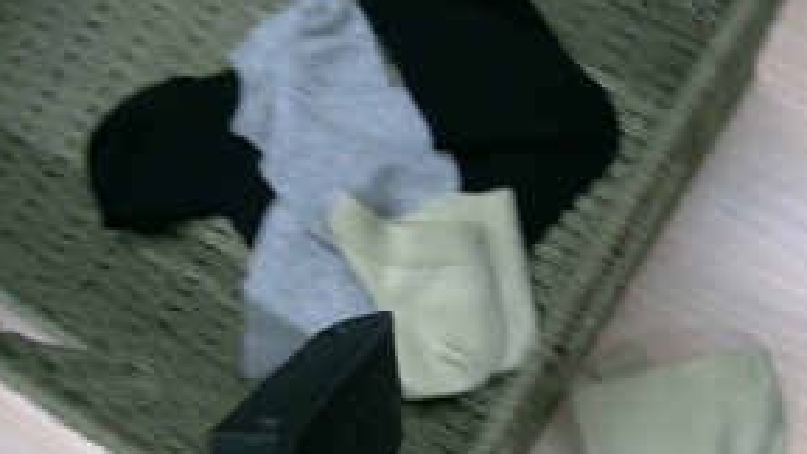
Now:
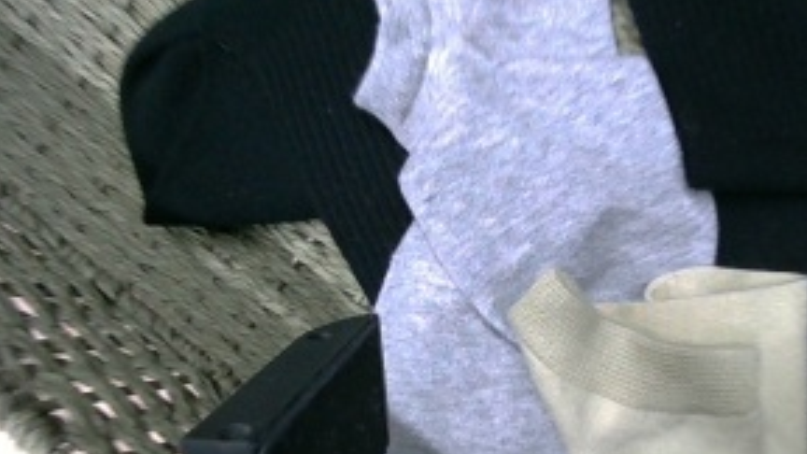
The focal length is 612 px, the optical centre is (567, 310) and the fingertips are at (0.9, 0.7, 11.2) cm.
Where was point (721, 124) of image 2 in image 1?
[450, 115]
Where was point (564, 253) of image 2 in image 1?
[362, 193]
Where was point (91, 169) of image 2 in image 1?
[64, 211]
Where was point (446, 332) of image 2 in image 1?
[295, 248]
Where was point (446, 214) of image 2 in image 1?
[289, 179]
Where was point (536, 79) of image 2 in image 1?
[340, 106]
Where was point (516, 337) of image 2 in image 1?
[335, 239]
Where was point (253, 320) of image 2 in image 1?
[181, 288]
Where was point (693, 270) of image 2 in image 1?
[443, 196]
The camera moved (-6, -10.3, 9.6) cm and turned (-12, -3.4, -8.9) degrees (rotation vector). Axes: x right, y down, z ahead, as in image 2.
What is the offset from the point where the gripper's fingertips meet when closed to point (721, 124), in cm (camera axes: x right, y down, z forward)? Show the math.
Match in image 1: (450, 115)
Lens distortion: small
With the camera's turn undone = (450, 115) rotated by (12, 3.4, 8.9) degrees = (522, -51)
Shift in x = 522 − 721 = -199 px
Pixels from centre = 522 − 567 = -45 px
Depth = (focal length × move right − pixels from centre × move ahead) ÷ shift = (612 × (-6) − (-45) × 9.6) ÷ (-199) = (-3672 − (-432)) ÷ (-199) = -3240 ÷ (-199) = 16.3 cm
Right of the camera = (x − centre x) × depth ÷ focal length = (721 − 567) × 16.3 ÷ 612 = 4.1 cm
Down from the camera = (y − centre y) × depth ÷ focal length = (124 − 310) × 16.3 ÷ 612 = -5.0 cm
Offset = (right, down, depth) − fingertips = (4.1, -5.0, 16.3) − (0.9, 0.7, 11.2) = (3.2, -5.7, 5.1) cm
Is that point where the fingertips would close? no
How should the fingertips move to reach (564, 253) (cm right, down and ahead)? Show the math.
Match in image 1: (362, 193)
Lens distortion: small
With the camera's turn undone = (362, 193) rotated by (12, 3.4, 8.9) degrees = (421, 26)
Shift in y = 26 − 253 = -227 px
Pixels from centre = 26 − 310 = -284 px
Depth = (focal length × move down − pixels from centre × move ahead) ÷ shift = (612 × (-10.3) − (-284) × 9.6) ÷ (-227) = (-6303.6 − (-2726.4)) ÷ (-227) = -3577.2 ÷ (-227) = 15.8 cm
Right of the camera = (x − centre x) × depth ÷ focal length = (564 − 567) × 15.8 ÷ 612 = -0.1 cm
Down from the camera = (y − centre y) × depth ÷ focal length = (253 − 310) × 15.8 ÷ 612 = -1.5 cm
Offset = (right, down, depth) − fingertips = (-0.1, -1.5, 15.8) − (0.9, 0.7, 11.2) = (-1.0, -2.2, 4.6) cm
Is that point where the fingertips would close? no
